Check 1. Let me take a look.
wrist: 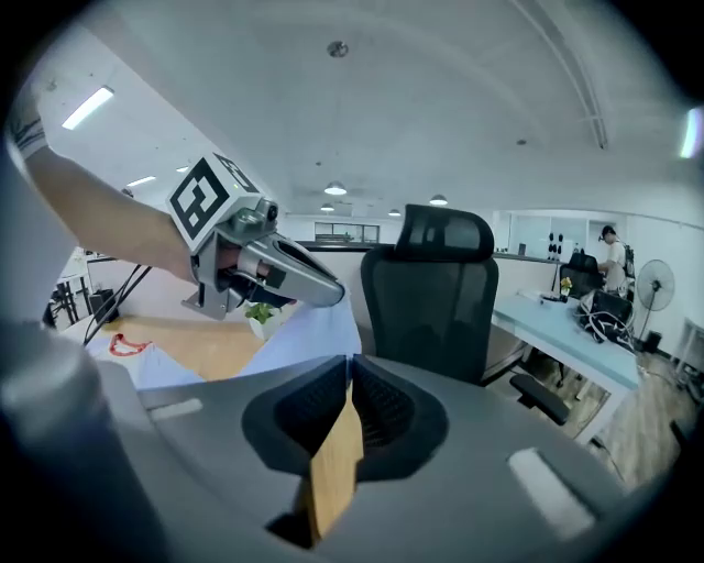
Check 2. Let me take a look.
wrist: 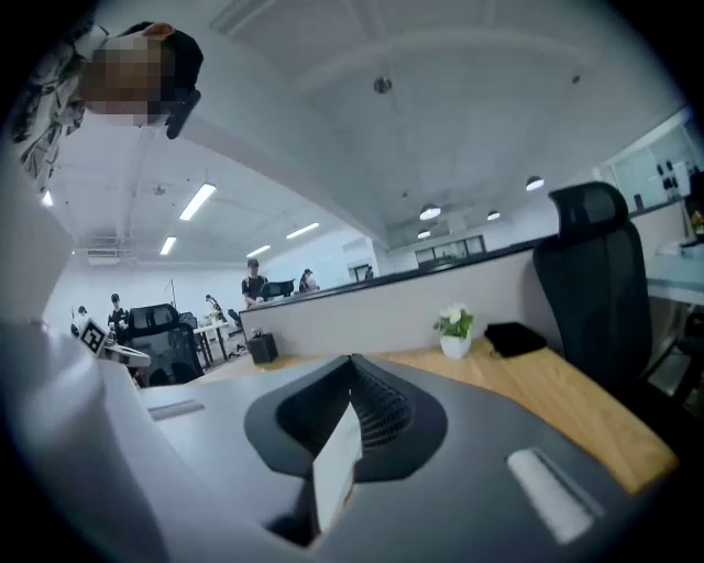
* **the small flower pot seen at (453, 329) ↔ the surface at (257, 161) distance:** 169.3 cm
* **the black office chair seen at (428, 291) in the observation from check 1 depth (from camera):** 48.1 cm
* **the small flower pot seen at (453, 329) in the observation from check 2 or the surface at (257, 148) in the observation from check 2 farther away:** the surface at (257, 148) in the observation from check 2
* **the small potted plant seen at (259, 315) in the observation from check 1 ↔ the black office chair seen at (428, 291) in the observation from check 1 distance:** 48.6 cm
